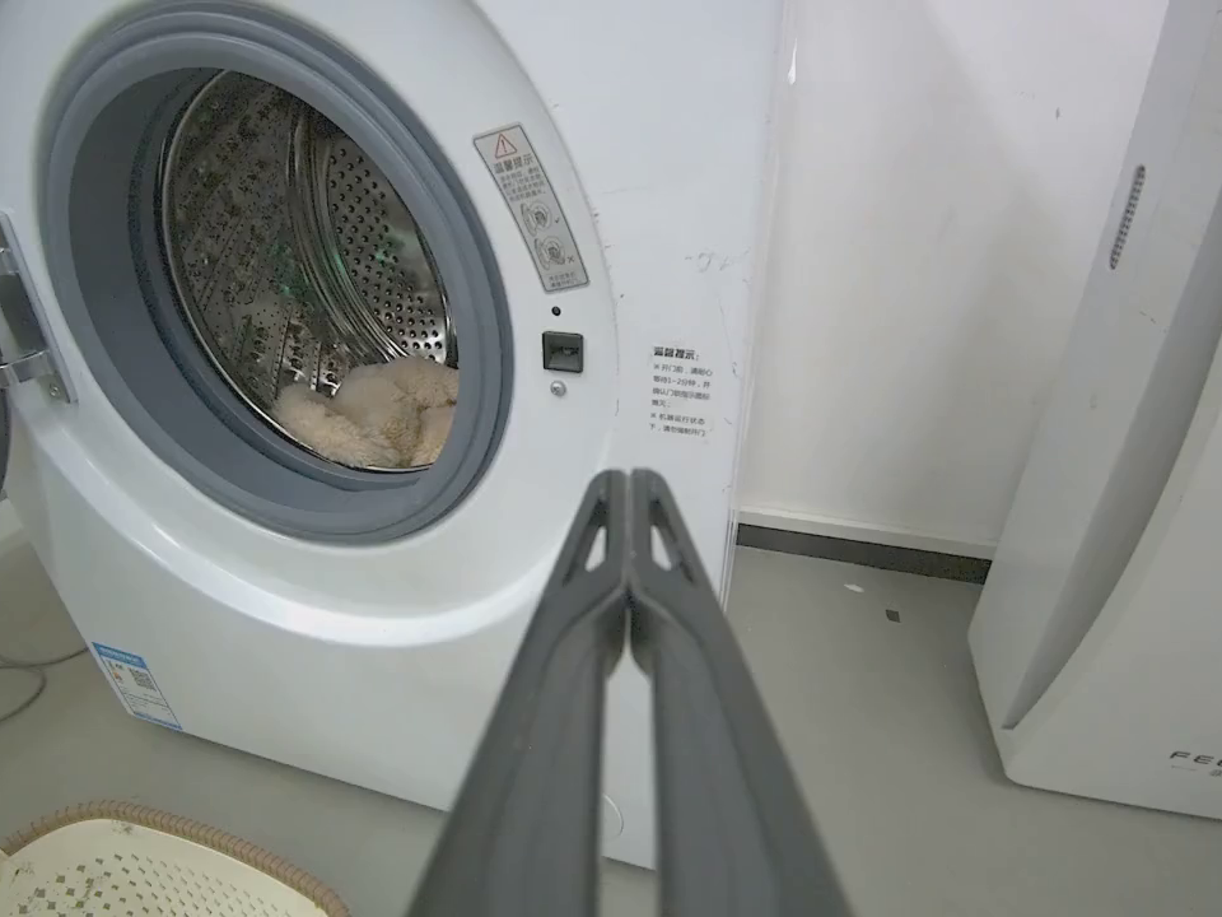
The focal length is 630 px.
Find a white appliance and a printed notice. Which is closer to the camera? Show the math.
White appliance: at (1206, 622), depth ≈ 46.7 cm
Printed notice: at (685, 380), depth ≈ 31.5 cm
Depths: 31.5 < 46.7
Closer to the camera: printed notice
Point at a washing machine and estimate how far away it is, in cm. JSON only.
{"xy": [176, 205], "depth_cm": 48.2}
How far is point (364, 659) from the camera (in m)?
0.491
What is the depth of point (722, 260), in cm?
28.5
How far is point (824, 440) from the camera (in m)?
0.872
